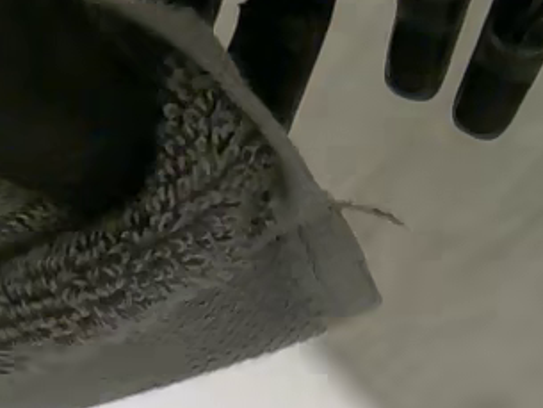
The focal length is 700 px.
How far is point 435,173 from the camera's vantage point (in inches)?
23.14

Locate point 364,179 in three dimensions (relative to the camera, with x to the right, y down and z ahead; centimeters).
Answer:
(7.8, -2.0, 62.0)

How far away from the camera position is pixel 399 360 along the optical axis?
0.585 metres

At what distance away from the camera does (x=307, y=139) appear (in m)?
0.655

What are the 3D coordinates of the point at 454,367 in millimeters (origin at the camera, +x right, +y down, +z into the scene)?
(145, 130, 560)

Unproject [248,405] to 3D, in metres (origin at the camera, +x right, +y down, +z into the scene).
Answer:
(-0.017, 0.150, 0.512)

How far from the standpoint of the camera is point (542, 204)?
0.541 m

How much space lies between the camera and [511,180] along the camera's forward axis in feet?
1.819

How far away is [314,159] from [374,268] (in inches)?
4.51

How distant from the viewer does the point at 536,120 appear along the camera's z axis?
1.806ft

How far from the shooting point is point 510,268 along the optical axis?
0.547 meters

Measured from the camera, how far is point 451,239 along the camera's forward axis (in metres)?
0.574

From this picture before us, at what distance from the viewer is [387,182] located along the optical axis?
1.997 ft
